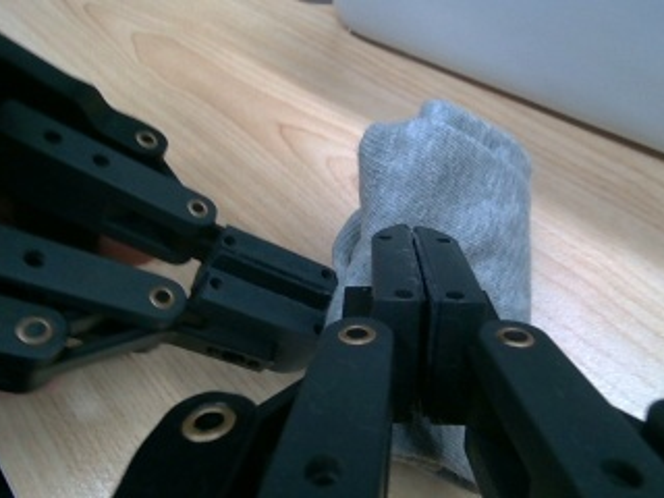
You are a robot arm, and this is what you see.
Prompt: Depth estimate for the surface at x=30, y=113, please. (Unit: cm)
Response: Maybe 10.5cm.

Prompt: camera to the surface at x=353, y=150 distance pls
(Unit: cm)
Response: Somewhere near 17.9cm.

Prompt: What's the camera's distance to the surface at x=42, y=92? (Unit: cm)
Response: 11.2cm from the camera.

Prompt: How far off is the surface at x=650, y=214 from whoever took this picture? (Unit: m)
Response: Around 0.139m.

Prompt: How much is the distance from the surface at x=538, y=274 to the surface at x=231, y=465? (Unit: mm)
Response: I'd say 114mm.

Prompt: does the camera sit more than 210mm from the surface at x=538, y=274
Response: No.

